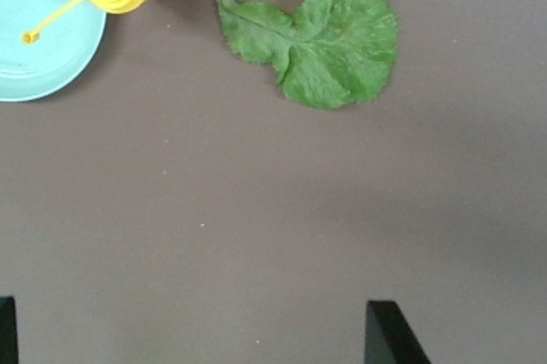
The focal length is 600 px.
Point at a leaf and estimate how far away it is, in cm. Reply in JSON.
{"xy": [332, 49], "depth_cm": 53.6}
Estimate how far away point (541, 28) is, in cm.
52.4
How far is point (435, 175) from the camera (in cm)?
57.1
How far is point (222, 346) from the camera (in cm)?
64.7
